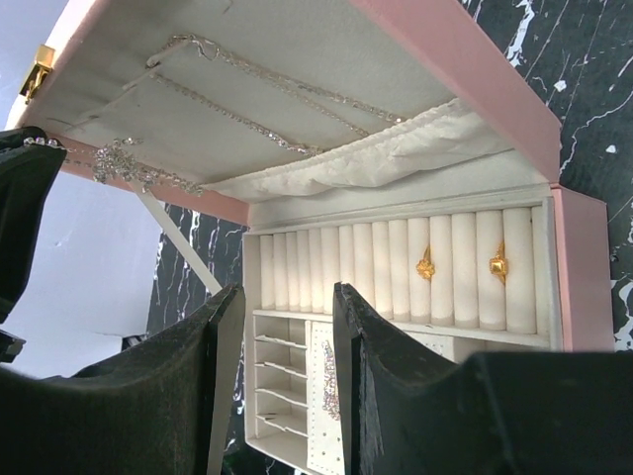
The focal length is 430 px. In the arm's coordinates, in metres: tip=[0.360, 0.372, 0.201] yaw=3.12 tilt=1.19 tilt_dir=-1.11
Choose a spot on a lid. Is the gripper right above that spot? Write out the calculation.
Lid: pixel (256, 86)
Spot straight below the gripper: (455, 287)
Error right in the image: about -0.017 m
Error up in the image: about 0.080 m
Image right, in the arm's axes = (cos(yaw), sin(yaw)) = (cos(3.12), sin(3.12)) = (-1.000, 0.022)
Image up, in the arm's axes = (-sin(yaw), cos(yaw)) = (-0.022, -1.000)
Move = error right * image right + error up * image up = -0.017 * (-1.000, 0.022) + 0.080 * (-0.022, -1.000) = (0.015, -0.080) m
Goal = tip + move = (0.360, 0.372) + (0.015, -0.080) = (0.375, 0.292) m
Length of the move = sqrt(0.015^2 + (-0.080)^2) = 0.081 m
Lined up (within 0.02 m)? 0.081 >= 0.02, so no
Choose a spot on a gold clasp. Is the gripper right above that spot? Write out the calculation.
Gold clasp: pixel (41, 69)
Spot straight below the gripper: (455, 287)
Error right in the image: about -0.060 m
Error up in the image: about 0.083 m
Image right, in the arm's axes = (cos(yaw), sin(yaw)) = (cos(3.12), sin(3.12)) = (-1.000, 0.022)
Image up, in the arm's axes = (-sin(yaw), cos(yaw)) = (-0.022, -1.000)
Move = error right * image right + error up * image up = -0.060 * (-1.000, 0.022) + 0.083 * (-0.022, -1.000) = (0.058, -0.084) m
Goal = tip + move = (0.360, 0.372) + (0.058, -0.084) = (0.418, 0.288) m
Length of the move = sqrt(0.058^2 + (-0.084)^2) = 0.102 m
Lined up (within 0.02 m)? 0.102 >= 0.02, so no
